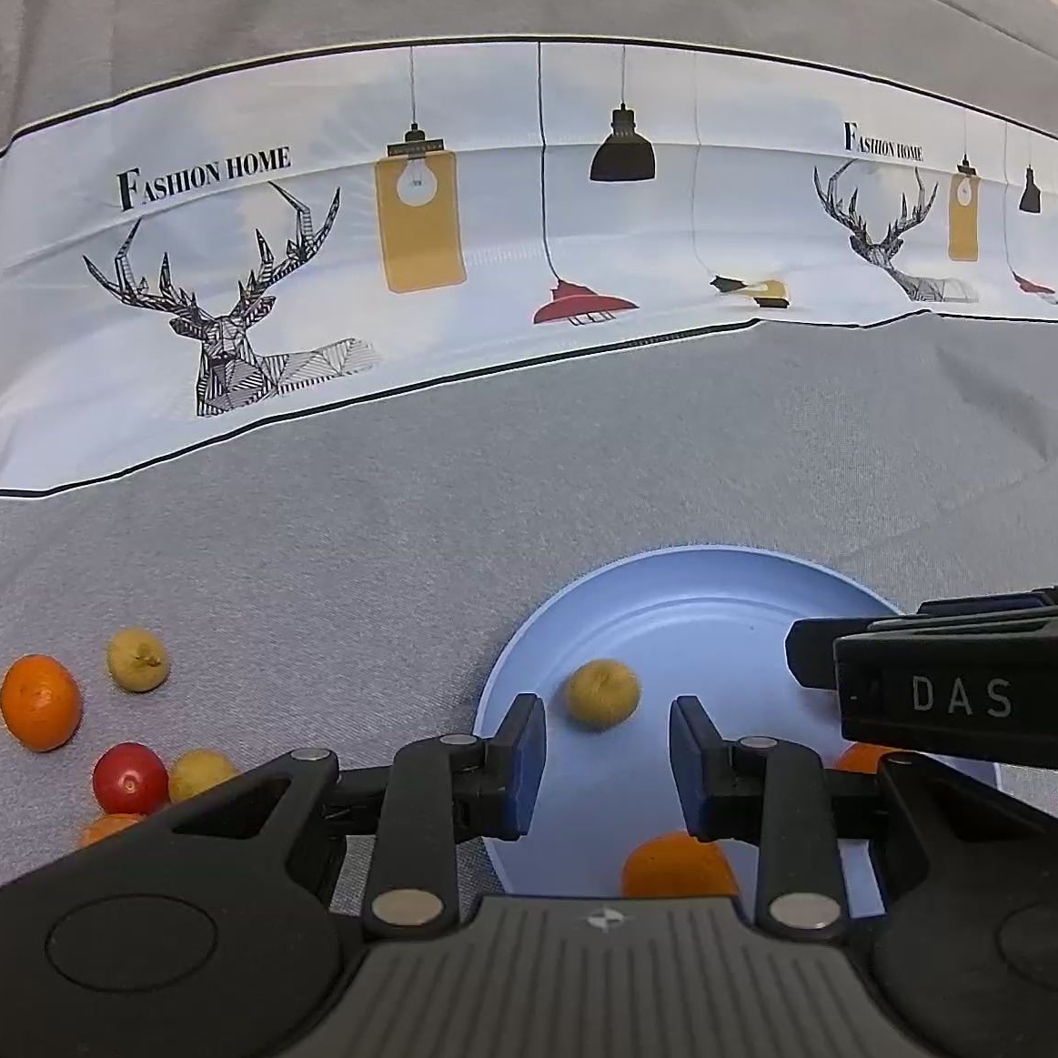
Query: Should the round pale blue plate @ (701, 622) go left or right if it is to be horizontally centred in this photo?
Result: Left.
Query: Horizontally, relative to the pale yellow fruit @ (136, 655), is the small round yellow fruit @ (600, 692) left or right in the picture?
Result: Right.
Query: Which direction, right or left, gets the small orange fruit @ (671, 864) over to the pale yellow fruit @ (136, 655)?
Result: Left.
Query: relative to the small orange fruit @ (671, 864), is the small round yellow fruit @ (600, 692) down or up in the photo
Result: Up.
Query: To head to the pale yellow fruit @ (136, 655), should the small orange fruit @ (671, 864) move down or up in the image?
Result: Up.
